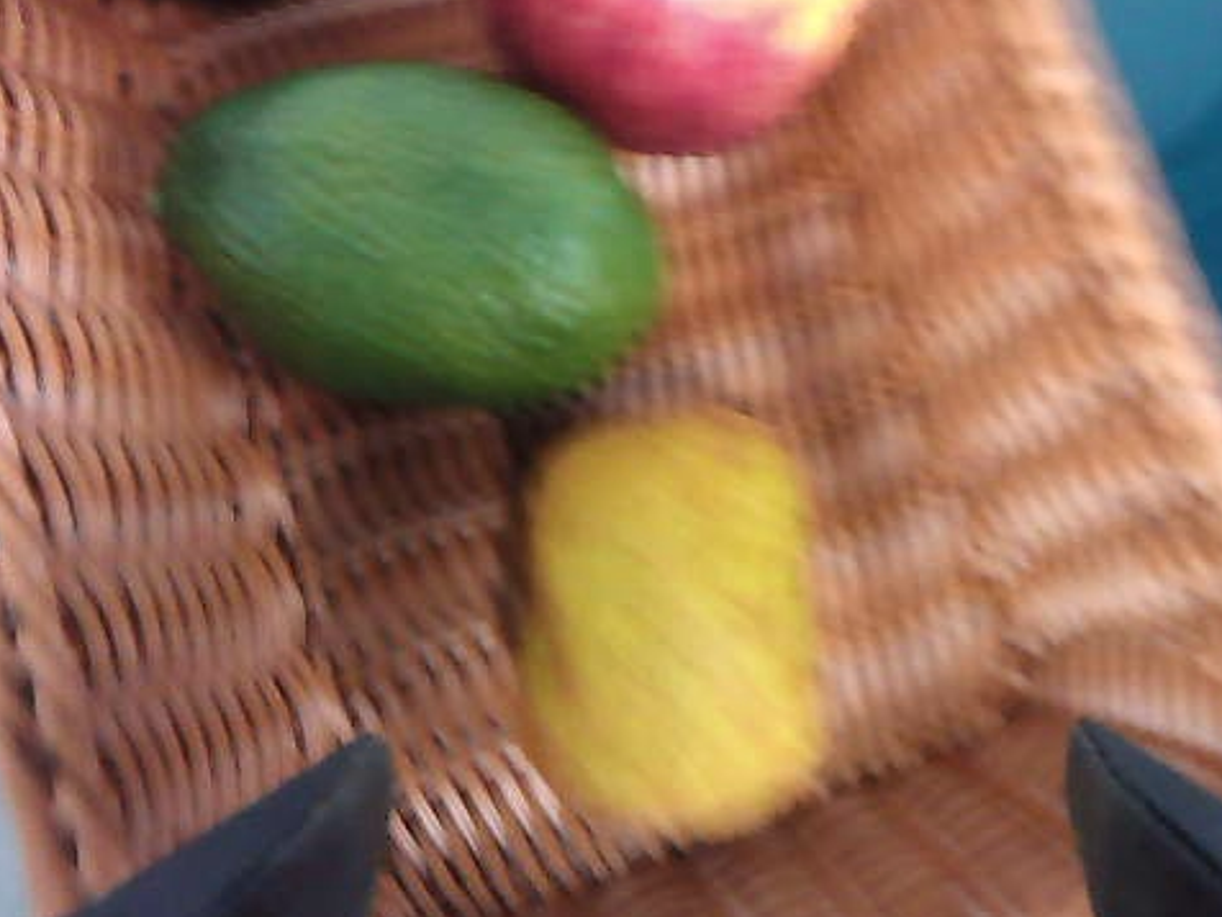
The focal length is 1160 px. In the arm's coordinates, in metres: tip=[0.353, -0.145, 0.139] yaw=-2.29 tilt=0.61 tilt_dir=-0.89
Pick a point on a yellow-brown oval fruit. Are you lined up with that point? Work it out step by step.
Yellow-brown oval fruit: at (668, 620)
Going straight down, the gripper lands at: (694, 766)
Error right in the image ≈ -0.005 m
Error up in the image ≈ 0.022 m
Image right, in the arm's axes = (cos(yaw), sin(yaw)) = (cos(-2.29), sin(-2.29)) = (-0.659, -0.752)
Image up, in the arm's axes = (-sin(yaw), cos(yaw)) = (0.752, -0.659)
Move = error right × image right + error up × image up = -0.005 × (-0.659, -0.752) + 0.022 × (0.752, -0.659) = (0.020, -0.011) m
New position = tip + move = (0.353, -0.145) + (0.020, -0.011) = (0.373, -0.156) m
Distance to move = √(0.020² + (-0.011)²) = 0.023 m
Lined up (within 0.02 m)? 0.023 ≥ 0.02, so no
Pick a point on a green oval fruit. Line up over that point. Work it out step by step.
Green oval fruit: at (412, 232)
Going straight down, the gripper lands at: (694, 766)
Error right in the image ≈ -0.046 m
Error up in the image ≈ 0.083 m
Image right, in the arm's axes = (cos(yaw), sin(yaw)) = (cos(-2.29), sin(-2.29)) = (-0.659, -0.752)
Image up, in the arm's axes = (-sin(yaw), cos(yaw)) = (0.752, -0.659)
Move = error right × image right + error up × image up = -0.046 × (-0.659, -0.752) + 0.083 × (0.752, -0.659) = (0.093, -0.020) m
New position = tip + move = (0.353, -0.145) + (0.093, -0.020) = (0.446, -0.165) m
Distance to move = √(0.093² + (-0.020)²) = 0.095 m
Already lined up (within 0.02 m)? 0.095 ≥ 0.02, so no
